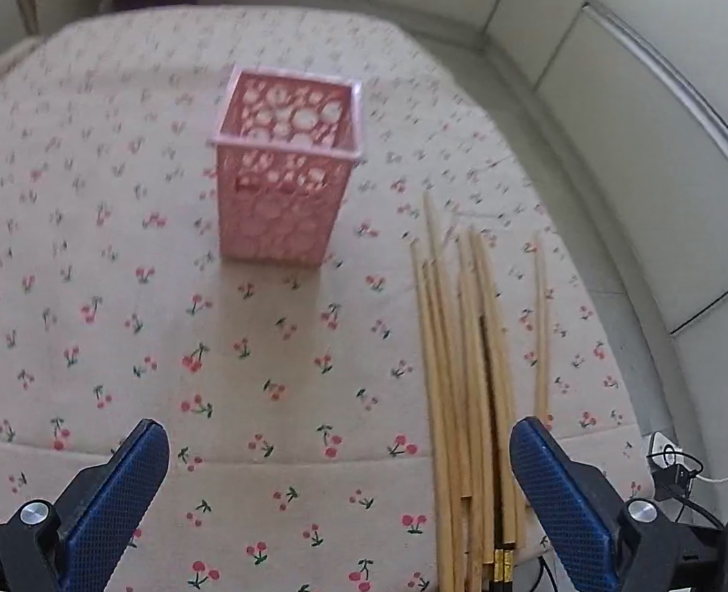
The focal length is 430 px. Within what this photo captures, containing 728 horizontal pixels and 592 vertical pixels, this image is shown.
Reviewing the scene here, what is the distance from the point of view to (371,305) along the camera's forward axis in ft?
0.935

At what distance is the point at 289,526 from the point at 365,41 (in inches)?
21.67

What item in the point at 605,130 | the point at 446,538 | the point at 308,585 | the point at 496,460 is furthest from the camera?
the point at 605,130

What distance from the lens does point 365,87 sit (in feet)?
1.400

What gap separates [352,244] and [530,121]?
1008mm

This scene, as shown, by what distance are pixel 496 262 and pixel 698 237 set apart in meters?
0.562

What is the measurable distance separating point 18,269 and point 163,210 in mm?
118

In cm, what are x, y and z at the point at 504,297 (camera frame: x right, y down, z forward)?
(11.1, 0.0, 32.3)

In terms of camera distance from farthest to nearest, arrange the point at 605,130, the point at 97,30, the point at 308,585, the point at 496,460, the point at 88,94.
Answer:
the point at 605,130 → the point at 97,30 → the point at 88,94 → the point at 496,460 → the point at 308,585

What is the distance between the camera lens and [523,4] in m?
0.999

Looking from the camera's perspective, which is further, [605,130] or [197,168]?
[605,130]

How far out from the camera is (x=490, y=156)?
427mm

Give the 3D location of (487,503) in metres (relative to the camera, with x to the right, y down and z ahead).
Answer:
(0.076, 0.125, 0.229)

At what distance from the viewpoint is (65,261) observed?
237 mm

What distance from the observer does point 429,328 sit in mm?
286

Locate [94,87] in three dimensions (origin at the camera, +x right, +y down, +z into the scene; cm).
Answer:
(-27.5, -21.8, 33.5)

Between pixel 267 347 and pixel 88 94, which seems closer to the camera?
pixel 267 347

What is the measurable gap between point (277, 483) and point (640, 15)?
1047 millimetres

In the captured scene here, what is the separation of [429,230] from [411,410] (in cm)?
15.2

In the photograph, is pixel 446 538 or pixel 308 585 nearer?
pixel 308 585

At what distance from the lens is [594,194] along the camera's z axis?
882 mm

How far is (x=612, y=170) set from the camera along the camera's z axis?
2.599 feet

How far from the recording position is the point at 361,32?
512 mm
